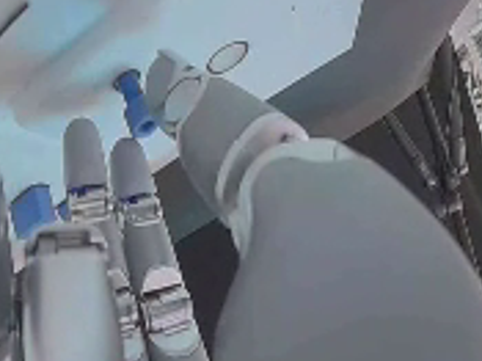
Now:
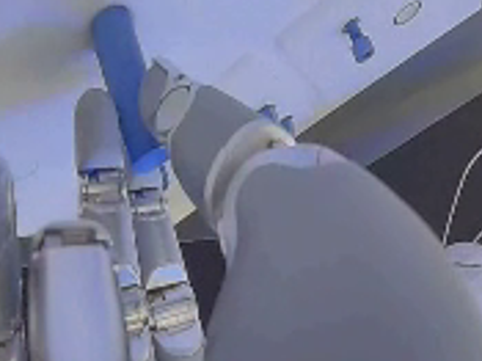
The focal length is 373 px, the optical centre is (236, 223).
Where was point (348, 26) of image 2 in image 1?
[123, 87]
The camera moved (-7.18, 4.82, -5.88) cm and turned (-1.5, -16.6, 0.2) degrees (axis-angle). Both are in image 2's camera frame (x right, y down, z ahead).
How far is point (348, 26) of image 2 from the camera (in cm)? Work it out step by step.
Same point in image 1: (123, 87)
Lens distortion: too large to triangulate
Depth by eye: about 21.1 cm
